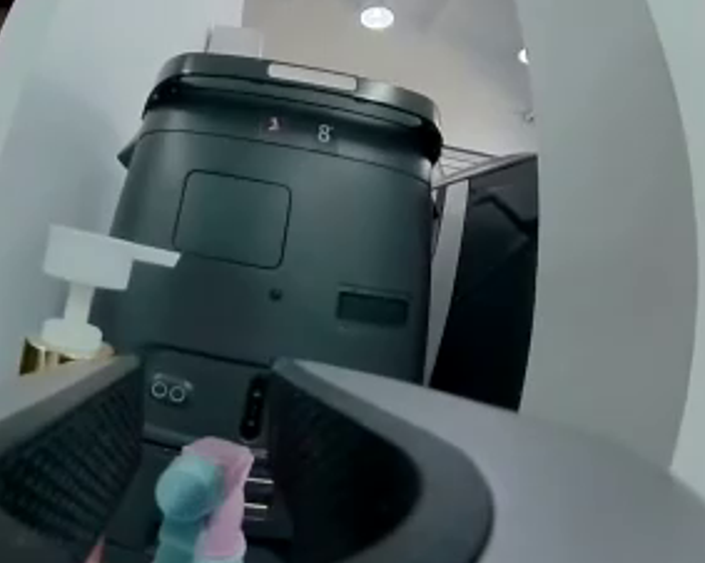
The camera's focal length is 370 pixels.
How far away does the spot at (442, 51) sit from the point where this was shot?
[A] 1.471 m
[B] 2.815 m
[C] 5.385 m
C
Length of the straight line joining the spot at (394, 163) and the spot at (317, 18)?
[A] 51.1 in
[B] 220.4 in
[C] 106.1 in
B
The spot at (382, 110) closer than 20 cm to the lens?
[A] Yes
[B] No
B
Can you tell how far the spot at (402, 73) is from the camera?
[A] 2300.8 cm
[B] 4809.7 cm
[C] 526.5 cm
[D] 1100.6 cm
C
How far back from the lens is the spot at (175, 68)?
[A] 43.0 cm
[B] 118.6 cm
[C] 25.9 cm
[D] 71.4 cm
A
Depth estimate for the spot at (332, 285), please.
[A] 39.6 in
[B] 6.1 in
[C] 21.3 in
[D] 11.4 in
C
